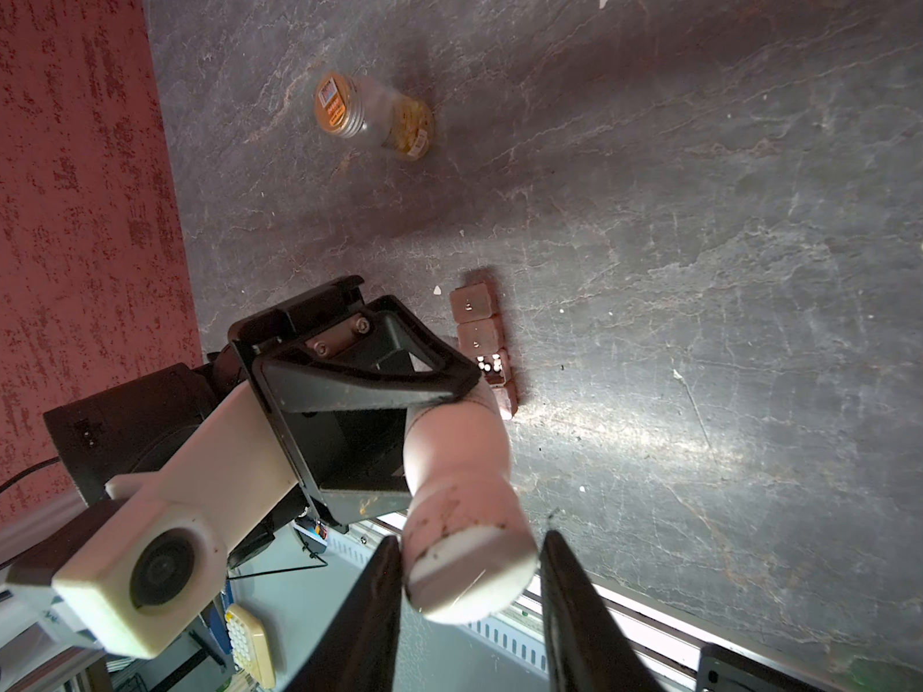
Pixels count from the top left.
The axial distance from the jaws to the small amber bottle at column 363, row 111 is 26.4 centimeters.
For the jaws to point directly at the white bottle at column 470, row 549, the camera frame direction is up.
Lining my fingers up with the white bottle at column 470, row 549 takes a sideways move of 0.2 centimeters to the right.
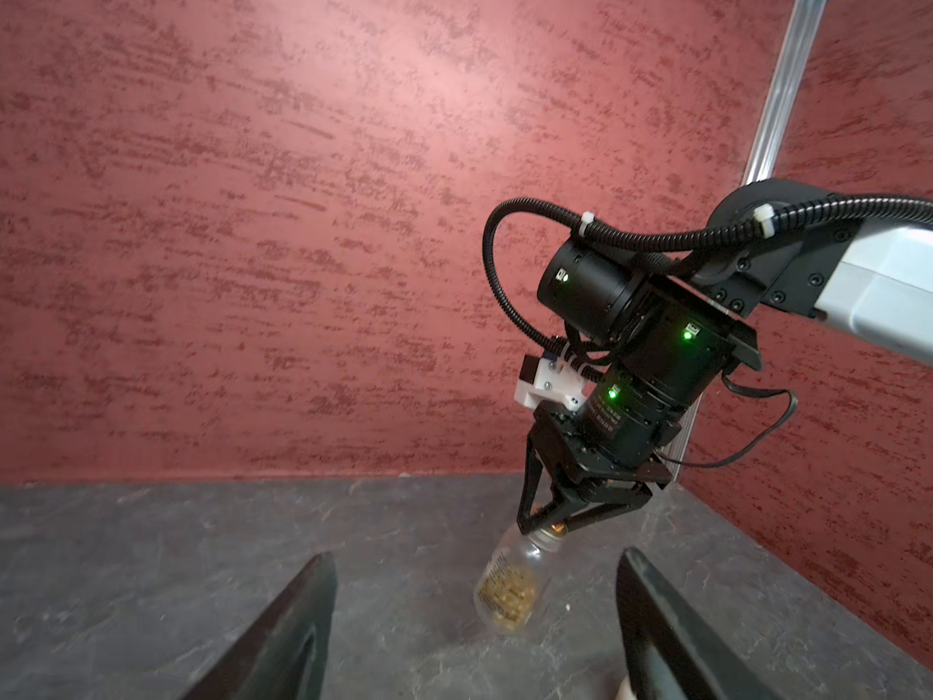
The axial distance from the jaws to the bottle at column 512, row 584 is 14.6 centimeters.
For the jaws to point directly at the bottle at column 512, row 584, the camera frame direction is down.
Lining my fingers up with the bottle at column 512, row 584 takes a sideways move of 3.3 centimeters to the right.
